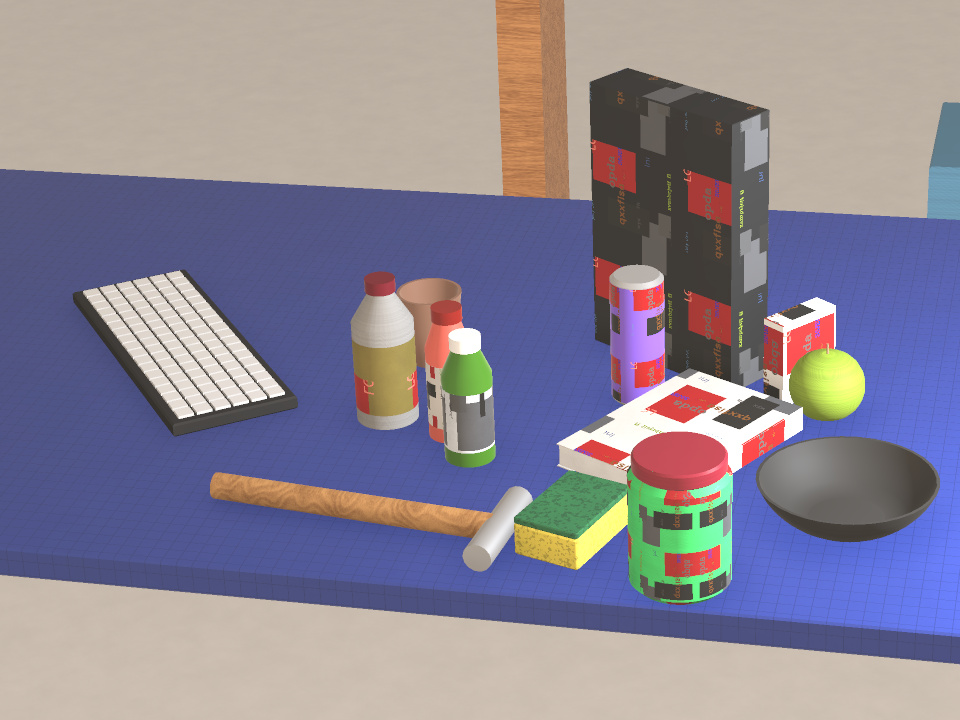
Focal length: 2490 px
the book at [686, 410] further than 1 m from cam
Write 1 for yes and 0 for no.
Answer:
1
Is the jar at [679, 518] or is point [258, 76] the farther one from the camera? Use a full sentence.
Answer:
Between the jar at [679, 518] and point [258, 76], the greater distance from the camera belongs to point [258, 76].
The bowl at [847, 487] is how far from the camera in metres? Roughly is fine. Use a full sentence.
Answer:
The distance between the camera and the bowl at [847, 487] comes out to 2.3 m.
Find the depth of the bottle at [384, 357]. Answer in metres. Roughly is fine. Use a full sentence.
Answer:
From the lens, the bottle at [384, 357] is about 2.4 m away.
Say the depth of point [245, 260]. Answer in metres. Roughly is fine. Tell me briefly.
Answer:
The photo places point [245, 260] at a depth of 2.8 m.
